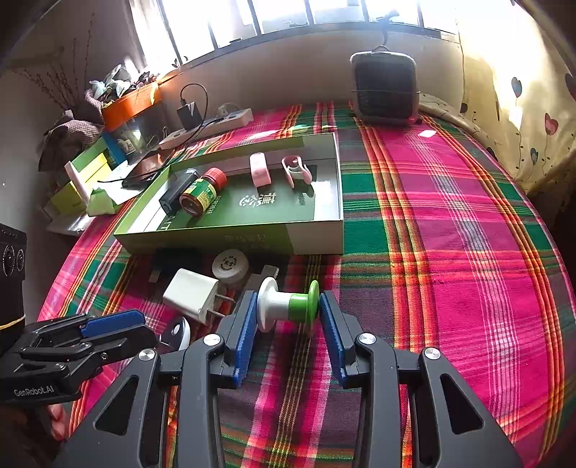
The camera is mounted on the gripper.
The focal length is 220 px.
Prompt: How wide must the gripper open to fit around the round white cap? A rough figure will do. Spell it out.
Response: Twenty-six millimetres.

Prompt: What's the depth to the round white cap? A rough figure will do. Spell it out.
Response: One hundred fifty-five millimetres.

